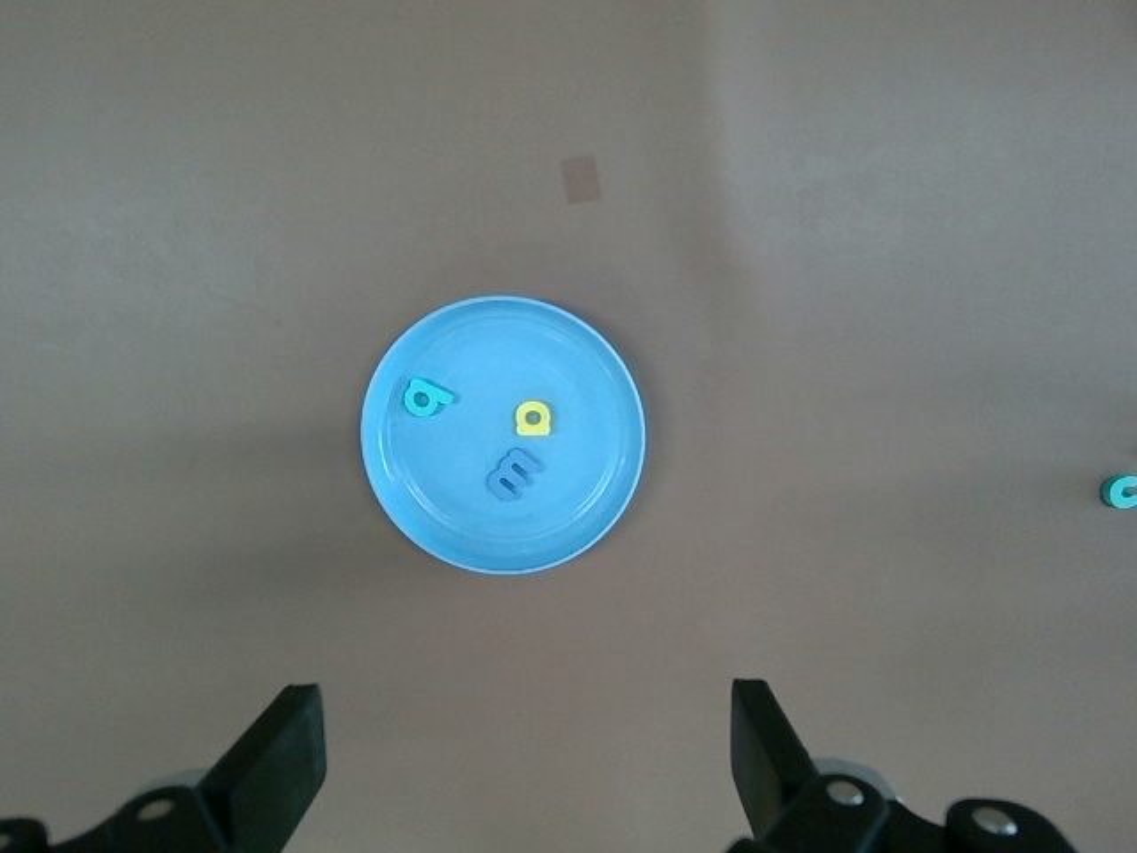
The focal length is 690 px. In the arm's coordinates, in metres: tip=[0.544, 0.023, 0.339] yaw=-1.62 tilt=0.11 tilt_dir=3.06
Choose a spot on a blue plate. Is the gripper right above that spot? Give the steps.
Blue plate: pixel (569, 462)
Spot straight below the gripper: (561, 429)
Gap right in the image ≈ 0.005 m
Gap up in the image ≈ -0.025 m
Image right, in the arm's axes = (cos(yaw), sin(yaw)) = (cos(-1.62), sin(-1.62)) = (-0.049, -0.999)
Image up, in the arm's axes = (-sin(yaw), cos(yaw)) = (0.999, -0.049)
Move = gap right * image right + gap up * image up = 0.005 * (-0.049, -0.999) + (-0.025) * (0.999, -0.049) = (-0.025, -0.004) m
Goal = tip + move = (0.544, 0.023) + (-0.025, -0.004) = (0.519, 0.019) m
Distance to move = sqrt((-0.025)^2 + (-0.004)^2) = 0.025 m
Lined up (within 0.02 m)? 0.025 >= 0.02, so no
